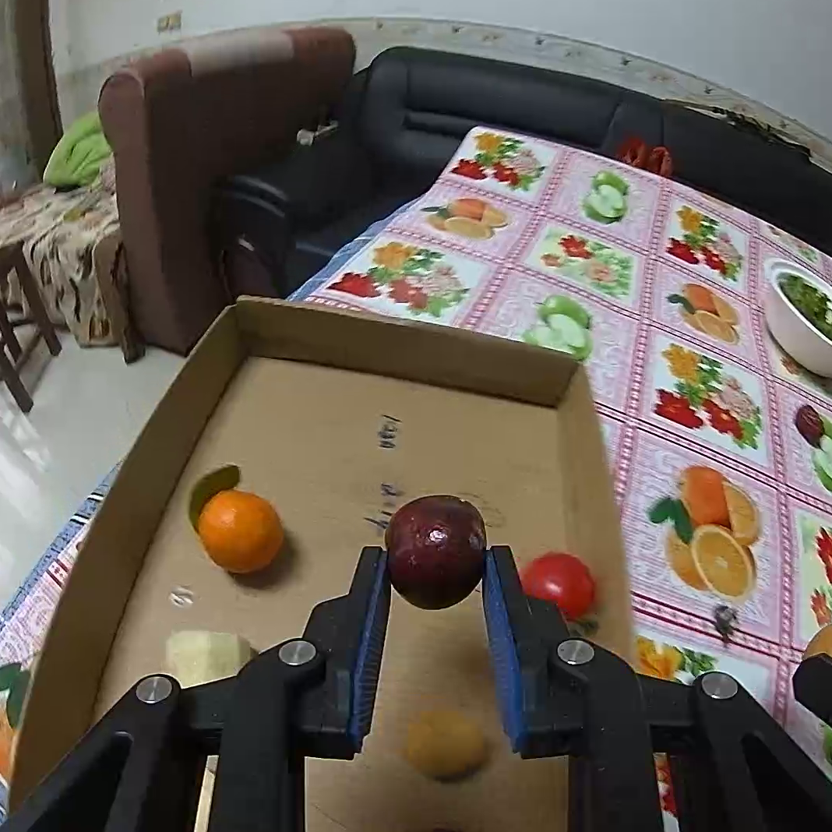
- Camera-wise, the yellow-brown fruit located at (445, 745) or the dark red round fruit located at (435, 554), which is closer?
- The dark red round fruit
- I need the width of the dark red round fruit located at (435, 554).
- Around 2.4 cm
- Which object has the greater depth, the black sofa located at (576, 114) or the red tomato?
- The black sofa
- The brown armchair or the shallow cardboard tray: which one is farther away from the camera?
- The brown armchair
